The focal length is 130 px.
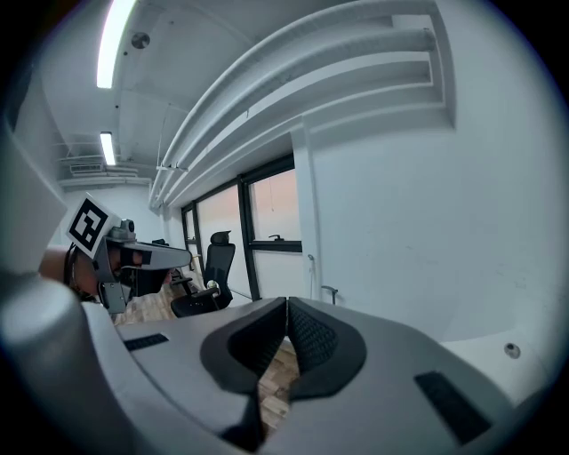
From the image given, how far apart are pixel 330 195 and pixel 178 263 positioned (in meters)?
0.823

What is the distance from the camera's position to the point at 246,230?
63.94 inches

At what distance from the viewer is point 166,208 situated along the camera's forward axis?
3.071 metres

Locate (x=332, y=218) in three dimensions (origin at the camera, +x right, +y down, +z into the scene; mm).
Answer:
(289, -78, 818)

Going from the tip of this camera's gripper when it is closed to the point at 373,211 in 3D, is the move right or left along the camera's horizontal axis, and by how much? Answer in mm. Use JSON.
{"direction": "right", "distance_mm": 503}

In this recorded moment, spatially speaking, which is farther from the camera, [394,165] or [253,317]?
[394,165]

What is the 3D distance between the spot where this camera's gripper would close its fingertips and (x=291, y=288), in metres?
1.450

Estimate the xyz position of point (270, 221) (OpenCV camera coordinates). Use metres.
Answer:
(-0.173, -0.099, 1.500)

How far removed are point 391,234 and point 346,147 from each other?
0.582 meters

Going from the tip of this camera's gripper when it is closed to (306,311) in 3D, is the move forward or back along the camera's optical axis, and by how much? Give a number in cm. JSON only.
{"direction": "back", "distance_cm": 2.0}

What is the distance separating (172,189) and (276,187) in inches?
96.06

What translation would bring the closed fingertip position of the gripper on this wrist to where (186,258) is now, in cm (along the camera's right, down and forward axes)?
(-16.0, -0.7, 8.6)

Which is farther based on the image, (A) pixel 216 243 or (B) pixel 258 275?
(B) pixel 258 275

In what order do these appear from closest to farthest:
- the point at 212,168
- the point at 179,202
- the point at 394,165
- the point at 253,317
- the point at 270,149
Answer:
the point at 253,317 → the point at 394,165 → the point at 270,149 → the point at 212,168 → the point at 179,202

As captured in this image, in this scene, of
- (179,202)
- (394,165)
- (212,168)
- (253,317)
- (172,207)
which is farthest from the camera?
(172,207)

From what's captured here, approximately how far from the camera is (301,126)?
0.804m

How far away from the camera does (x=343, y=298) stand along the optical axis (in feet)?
2.683

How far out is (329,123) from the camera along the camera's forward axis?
73.8 cm

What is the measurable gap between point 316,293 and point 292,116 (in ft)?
4.443

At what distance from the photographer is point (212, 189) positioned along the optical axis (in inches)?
80.69

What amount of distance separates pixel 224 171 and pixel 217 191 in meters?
0.691

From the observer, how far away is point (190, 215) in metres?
2.801

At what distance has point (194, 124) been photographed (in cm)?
80.0

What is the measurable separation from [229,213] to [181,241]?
7.711 ft

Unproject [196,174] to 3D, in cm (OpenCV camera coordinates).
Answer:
(-137.9, -86.7, 176.9)

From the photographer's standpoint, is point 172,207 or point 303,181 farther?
point 172,207

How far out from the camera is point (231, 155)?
124.9cm
